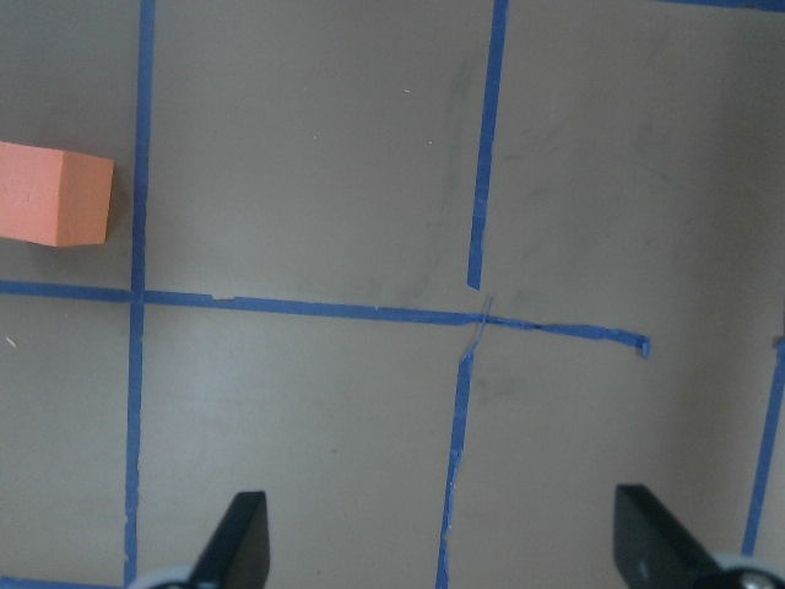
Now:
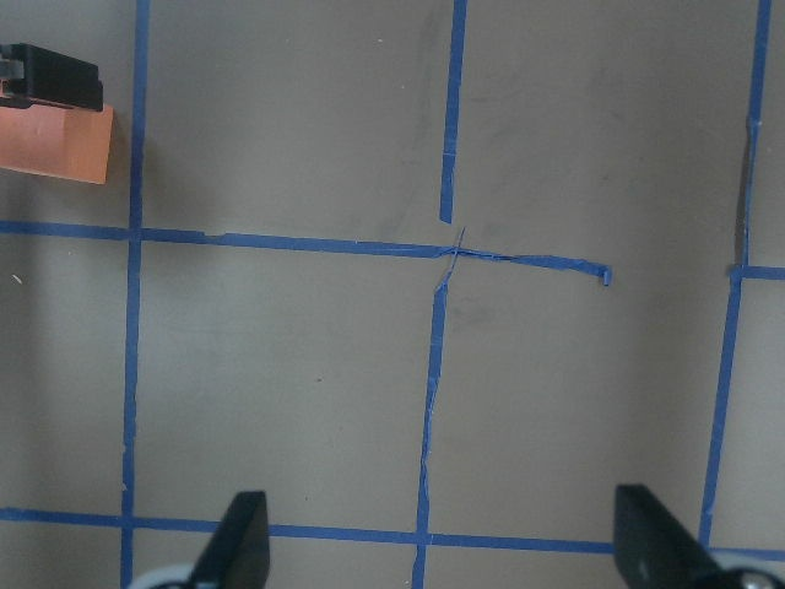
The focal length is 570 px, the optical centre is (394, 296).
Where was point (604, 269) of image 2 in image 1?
[642, 339]
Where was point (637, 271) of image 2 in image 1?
[677, 343]
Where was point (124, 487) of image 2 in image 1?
[126, 558]
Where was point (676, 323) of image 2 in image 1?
[717, 397]
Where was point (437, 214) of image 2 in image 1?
[464, 279]
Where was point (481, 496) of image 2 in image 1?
[503, 573]
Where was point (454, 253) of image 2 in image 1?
[482, 321]
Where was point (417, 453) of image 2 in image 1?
[437, 528]
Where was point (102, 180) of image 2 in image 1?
[101, 240]
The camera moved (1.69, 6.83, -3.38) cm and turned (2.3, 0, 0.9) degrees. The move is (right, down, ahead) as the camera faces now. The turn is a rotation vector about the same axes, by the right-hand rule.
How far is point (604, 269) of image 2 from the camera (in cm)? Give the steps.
Match in image 1: (642, 339)
Lens distortion: small
Corrected for the turn = (642, 339) rotated by (-2.3, 0, -0.9) degrees = (644, 358)
Disparity in y = 358 − 269 = 89 px
Pixels from centre = 358 − 296 = 62 px
Depth = (focal length × move down − pixels from centre × move ahead) ÷ disparity = (570 × 6.83 − 62 × (-3.38)) ÷ 89 = (3893.1 − (-209.56)) ÷ 89 = 4102.66 ÷ 89 = 46.1 cm
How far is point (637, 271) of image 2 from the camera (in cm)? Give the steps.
Match in image 1: (677, 343)
Lens distortion: small
Corrected for the turn = (677, 343) rotated by (-2.3, 0, -0.9) degrees = (679, 362)
Disparity in y = 362 − 271 = 91 px
Pixels from centre = 362 − 296 = 66 px
Depth = (focal length × move down − pixels from centre × move ahead) ÷ disparity = (570 × 6.83 − 66 × (-3.38)) ÷ 91 = (3893.1 − (-223.08)) ÷ 91 = 4116.18 ÷ 91 = 45.2 cm
